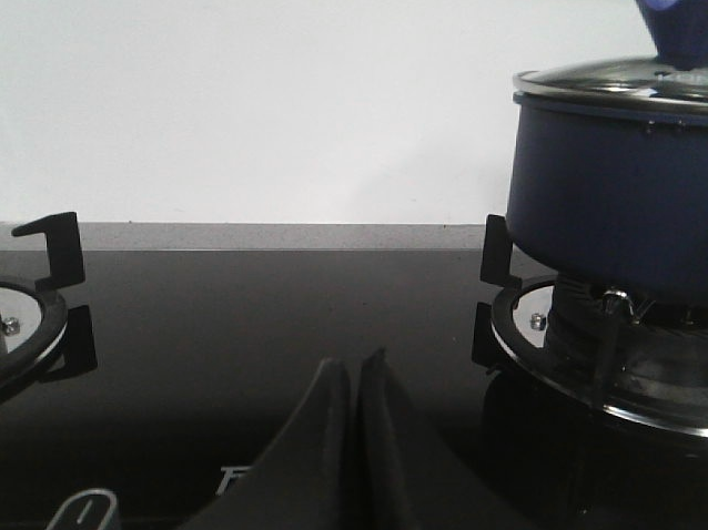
When you look at this photo, can you tell me which of the two, the surface at (x=481, y=247) or the surface at (x=666, y=144), is positioned farther away from the camera that took it? Tell me briefly. The surface at (x=481, y=247), by depth.
Given the pot @ (x=606, y=187) and the surface at (x=21, y=340), return the one farther from the camera. Tell me briefly. It's the surface at (x=21, y=340).
checking depth order, the surface at (x=375, y=429) or the surface at (x=366, y=154) nearer the camera? Tell me briefly. The surface at (x=375, y=429), by the look of it.
The surface at (x=168, y=233) — depth? Tell me briefly. Around 0.523 m.
The surface at (x=686, y=489) is how far from the camera? Tell me briefly. It's 0.231 m away.
